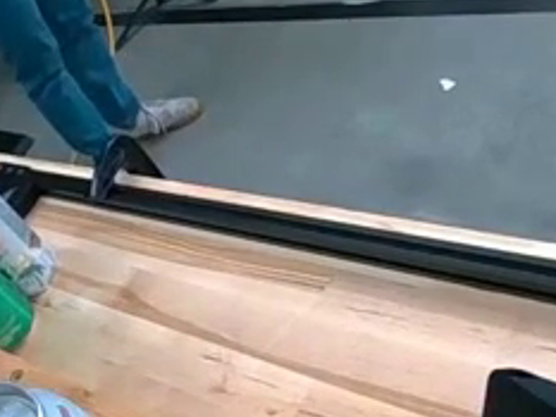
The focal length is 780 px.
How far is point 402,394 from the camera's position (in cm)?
50.2

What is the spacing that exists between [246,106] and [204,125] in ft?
0.442

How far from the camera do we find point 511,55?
1961mm

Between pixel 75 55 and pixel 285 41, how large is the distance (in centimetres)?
65.2

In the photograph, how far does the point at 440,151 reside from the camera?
183.6cm

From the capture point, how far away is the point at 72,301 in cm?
68.1

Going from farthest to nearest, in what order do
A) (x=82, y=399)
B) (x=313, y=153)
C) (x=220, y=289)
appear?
(x=313, y=153), (x=220, y=289), (x=82, y=399)

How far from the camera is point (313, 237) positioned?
606 millimetres

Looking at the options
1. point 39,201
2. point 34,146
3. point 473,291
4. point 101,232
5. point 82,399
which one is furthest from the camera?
point 34,146

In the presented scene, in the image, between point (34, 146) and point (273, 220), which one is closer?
point (273, 220)

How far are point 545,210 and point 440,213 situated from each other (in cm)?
20.1

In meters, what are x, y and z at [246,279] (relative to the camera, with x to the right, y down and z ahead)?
(-0.026, 0.057, 0.618)

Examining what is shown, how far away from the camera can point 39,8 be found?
6.343 ft

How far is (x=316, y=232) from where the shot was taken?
0.608 metres

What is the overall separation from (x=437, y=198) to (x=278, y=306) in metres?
1.206

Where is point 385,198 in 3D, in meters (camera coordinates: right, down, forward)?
(0.231, -0.018, 1.799)

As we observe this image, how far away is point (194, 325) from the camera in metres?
0.607

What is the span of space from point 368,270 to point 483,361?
4.41 inches

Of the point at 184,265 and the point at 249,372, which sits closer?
the point at 249,372

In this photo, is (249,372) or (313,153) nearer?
(249,372)

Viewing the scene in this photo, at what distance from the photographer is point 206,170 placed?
83.38 inches

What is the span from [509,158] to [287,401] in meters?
1.330

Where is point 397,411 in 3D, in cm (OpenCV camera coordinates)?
(7.3, 12.8, 49.6)
